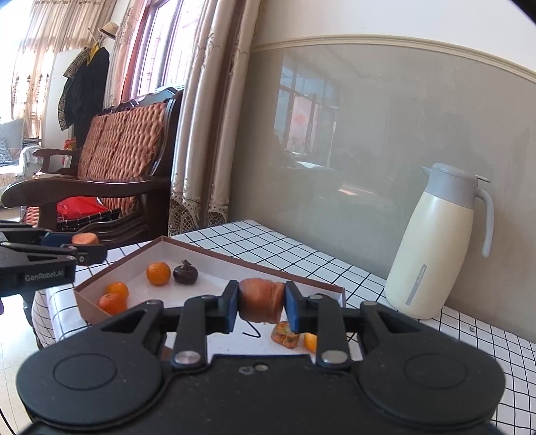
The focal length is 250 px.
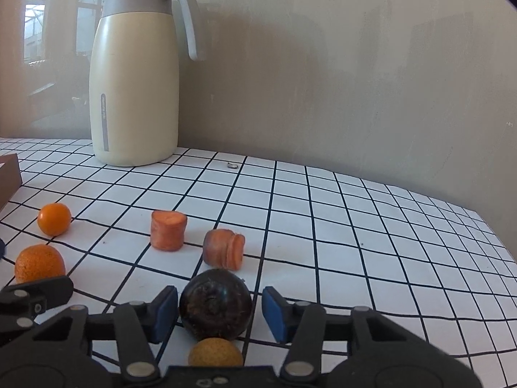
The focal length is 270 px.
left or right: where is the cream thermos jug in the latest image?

left

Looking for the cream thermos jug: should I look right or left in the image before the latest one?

right

